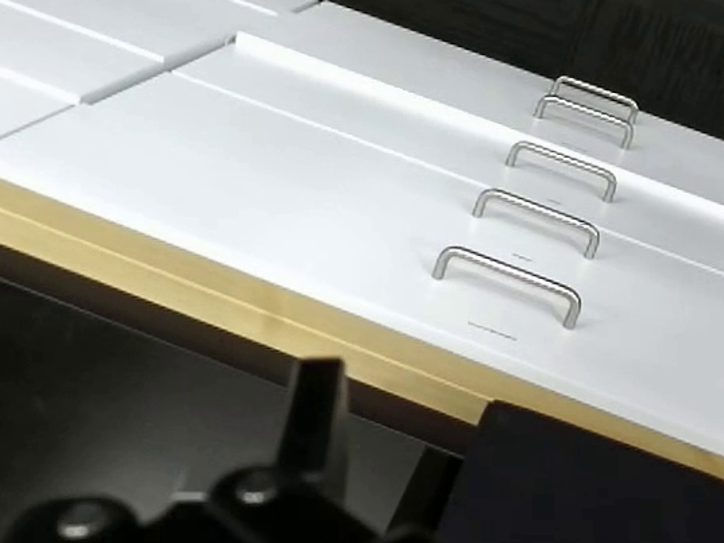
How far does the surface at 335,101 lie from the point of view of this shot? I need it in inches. Looks like 40.1 in.
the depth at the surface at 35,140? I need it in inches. Estimated at 30.4 in.
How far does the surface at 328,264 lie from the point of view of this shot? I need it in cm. 71.0 cm, roughly.
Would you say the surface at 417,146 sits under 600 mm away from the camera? No.
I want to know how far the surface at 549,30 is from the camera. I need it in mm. Maybe 1391 mm.
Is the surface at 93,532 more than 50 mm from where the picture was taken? Yes.
